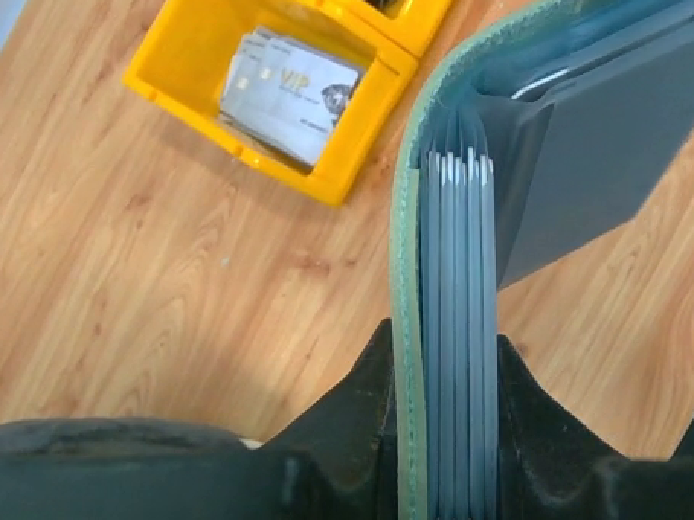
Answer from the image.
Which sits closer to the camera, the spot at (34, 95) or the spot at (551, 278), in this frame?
the spot at (551, 278)
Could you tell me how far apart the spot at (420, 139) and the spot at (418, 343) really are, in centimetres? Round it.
roughly 3 cm
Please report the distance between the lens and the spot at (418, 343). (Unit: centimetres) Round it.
I'd say 9 cm.
